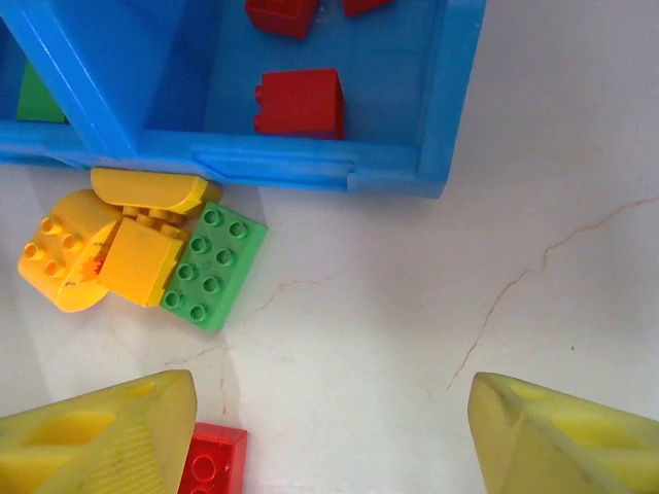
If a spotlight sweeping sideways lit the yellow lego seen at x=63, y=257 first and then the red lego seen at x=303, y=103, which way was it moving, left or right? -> Right.
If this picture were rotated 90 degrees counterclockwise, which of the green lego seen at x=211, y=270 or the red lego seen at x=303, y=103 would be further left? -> The red lego.
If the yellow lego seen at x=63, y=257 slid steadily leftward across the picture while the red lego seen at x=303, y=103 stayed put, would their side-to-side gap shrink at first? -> No.
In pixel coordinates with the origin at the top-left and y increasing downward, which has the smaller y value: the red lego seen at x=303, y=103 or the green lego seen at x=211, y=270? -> The red lego.
